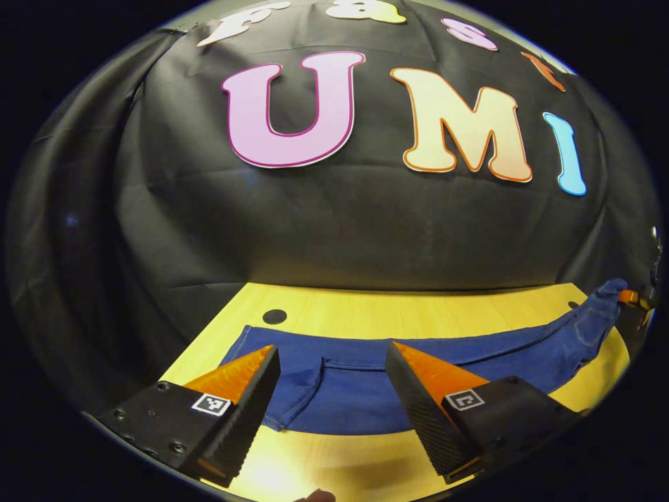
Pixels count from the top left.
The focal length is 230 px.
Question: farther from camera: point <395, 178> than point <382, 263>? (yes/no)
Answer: No.

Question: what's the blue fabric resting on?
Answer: The blue fabric is lying on a yellowish wood-look tabletop.

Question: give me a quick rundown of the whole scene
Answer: A wide fisheye view shows two dark gripper fingers with orange pads and small square markers reaching over a light wood-look table with dark blue fabric laid out on it. Behind it hangs a black cloth backdrop decorated with colorful cut-out letters. At the right edge, something with an orange tip is at the end of the fabric.

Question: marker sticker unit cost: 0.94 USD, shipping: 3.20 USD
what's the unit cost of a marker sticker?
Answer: The marker sticker unit cost is 0.94 USD.

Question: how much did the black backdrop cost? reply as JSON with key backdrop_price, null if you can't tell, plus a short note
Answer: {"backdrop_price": null, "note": "can't tell the price from the photo"}

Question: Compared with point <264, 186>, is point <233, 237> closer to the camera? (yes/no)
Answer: No.

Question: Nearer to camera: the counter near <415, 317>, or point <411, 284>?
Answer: The counter near <415, 317>.

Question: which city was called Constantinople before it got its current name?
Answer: Istanbul

